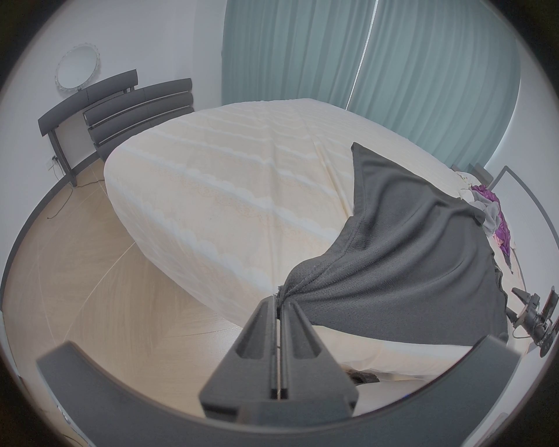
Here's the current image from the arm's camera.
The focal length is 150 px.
From where the picture was taken, point (150, 296) is about 41.0 cm away.
Point (194, 158) is at a depth of 20.7 cm.
Measured from the camera, the farther of point (318, 228) and point (158, 278) is point (158, 278).
The distance from the camera to point (358, 188) is 21.4 cm.
From the camera's viewpoint, the closer of point (380, 112) and point (226, 176) is point (226, 176).
The Euclidean distance from point (358, 188) to point (226, 176) measures 19.4 cm.
